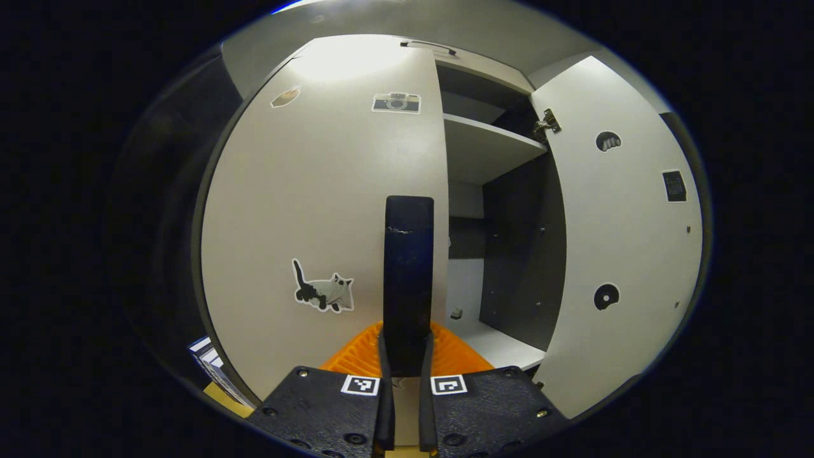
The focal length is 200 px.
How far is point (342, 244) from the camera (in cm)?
15.9
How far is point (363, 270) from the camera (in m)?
0.158
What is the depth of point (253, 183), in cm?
15.3
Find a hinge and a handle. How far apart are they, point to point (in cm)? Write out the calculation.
Hinge: at (545, 122), depth ≈ 25.1 cm
Handle: at (407, 267), depth ≈ 13.0 cm
Gap across the image ≈ 35.6 cm
Depth gap = 25.1 − 13.0 = 12.1 cm
Distance = √(gap across the image² + depth gap²) = √(35.6² + 12.1²) = 37.6 cm
